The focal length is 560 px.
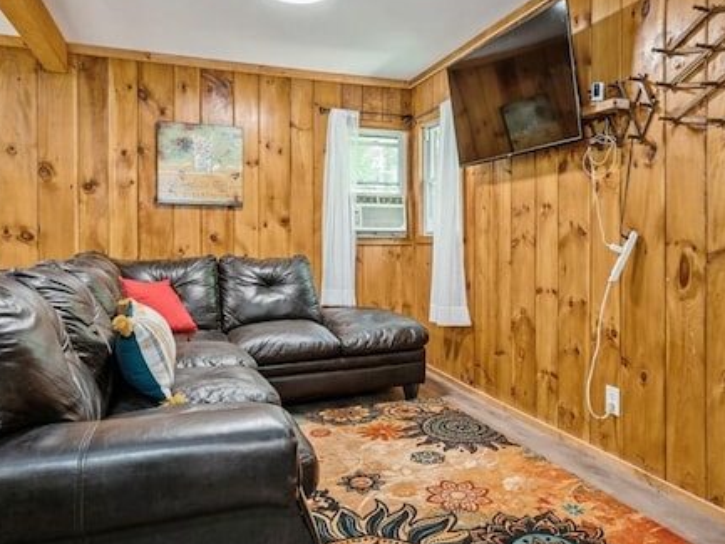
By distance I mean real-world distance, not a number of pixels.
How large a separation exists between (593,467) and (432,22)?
2.65 m

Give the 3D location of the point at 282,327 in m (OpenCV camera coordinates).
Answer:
(-0.48, 0.33, 3.43)

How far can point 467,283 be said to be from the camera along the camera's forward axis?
153 inches

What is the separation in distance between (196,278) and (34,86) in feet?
5.72

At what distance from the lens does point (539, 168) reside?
306 centimetres

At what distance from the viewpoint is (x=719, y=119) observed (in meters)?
1.99

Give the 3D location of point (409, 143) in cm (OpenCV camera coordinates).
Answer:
(40, -110, 469)

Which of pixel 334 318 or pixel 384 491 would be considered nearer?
pixel 384 491

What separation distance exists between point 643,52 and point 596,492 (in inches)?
73.4

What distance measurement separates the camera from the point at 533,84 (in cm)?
277

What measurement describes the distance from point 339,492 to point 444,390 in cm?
174

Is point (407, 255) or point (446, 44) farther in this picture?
point (407, 255)

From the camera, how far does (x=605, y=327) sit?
8.51ft

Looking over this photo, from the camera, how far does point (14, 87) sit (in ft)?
12.7

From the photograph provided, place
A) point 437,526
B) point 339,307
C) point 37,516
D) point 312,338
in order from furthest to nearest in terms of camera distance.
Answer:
1. point 339,307
2. point 312,338
3. point 437,526
4. point 37,516

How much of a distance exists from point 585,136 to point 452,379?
2088 millimetres

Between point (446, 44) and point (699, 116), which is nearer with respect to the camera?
point (699, 116)

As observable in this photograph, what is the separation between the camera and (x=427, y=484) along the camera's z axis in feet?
7.64

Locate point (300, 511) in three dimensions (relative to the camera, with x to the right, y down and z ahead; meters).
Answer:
(-0.12, 0.48, 1.13)

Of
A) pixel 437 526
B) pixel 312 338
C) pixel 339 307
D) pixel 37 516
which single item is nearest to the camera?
pixel 37 516

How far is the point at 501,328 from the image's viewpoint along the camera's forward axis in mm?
3494

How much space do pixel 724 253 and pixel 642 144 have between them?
0.61 metres

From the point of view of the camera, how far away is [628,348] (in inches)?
97.1
